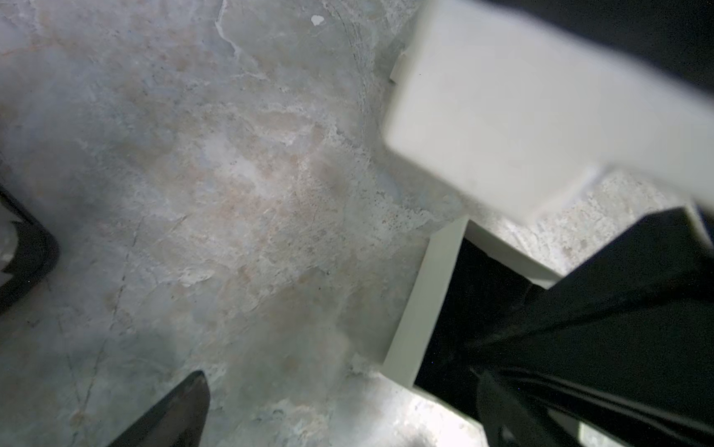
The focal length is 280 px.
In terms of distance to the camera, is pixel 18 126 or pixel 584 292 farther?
pixel 18 126

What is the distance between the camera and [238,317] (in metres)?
0.129

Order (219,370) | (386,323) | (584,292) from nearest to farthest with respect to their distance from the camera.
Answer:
(584,292), (219,370), (386,323)

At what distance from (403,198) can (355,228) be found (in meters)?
0.033

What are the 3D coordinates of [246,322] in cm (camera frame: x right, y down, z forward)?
(-5.2, 4.3, 12.9)

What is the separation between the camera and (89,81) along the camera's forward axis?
0.139 meters

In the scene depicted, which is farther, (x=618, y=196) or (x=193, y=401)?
(x=618, y=196)

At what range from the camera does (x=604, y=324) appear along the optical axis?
0.074m

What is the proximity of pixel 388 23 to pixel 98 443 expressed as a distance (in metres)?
0.257

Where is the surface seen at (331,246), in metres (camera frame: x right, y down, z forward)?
(-0.014, 0.011, 0.146)

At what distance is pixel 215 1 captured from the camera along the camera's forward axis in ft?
0.544

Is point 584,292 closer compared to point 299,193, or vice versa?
point 584,292

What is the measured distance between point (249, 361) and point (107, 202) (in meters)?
0.098

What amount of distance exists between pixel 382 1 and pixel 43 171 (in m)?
0.217

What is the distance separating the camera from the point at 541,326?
0.292ft

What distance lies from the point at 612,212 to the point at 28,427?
317 millimetres

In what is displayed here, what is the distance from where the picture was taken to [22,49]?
13.5cm

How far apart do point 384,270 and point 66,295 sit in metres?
0.145

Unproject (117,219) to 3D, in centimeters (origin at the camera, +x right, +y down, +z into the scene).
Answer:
(-11.4, -0.2, 12.7)

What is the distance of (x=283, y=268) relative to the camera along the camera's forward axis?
138 millimetres

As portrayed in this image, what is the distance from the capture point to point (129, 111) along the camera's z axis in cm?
14.0

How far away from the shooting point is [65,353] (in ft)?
0.366

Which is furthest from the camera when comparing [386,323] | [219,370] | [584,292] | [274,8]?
[274,8]
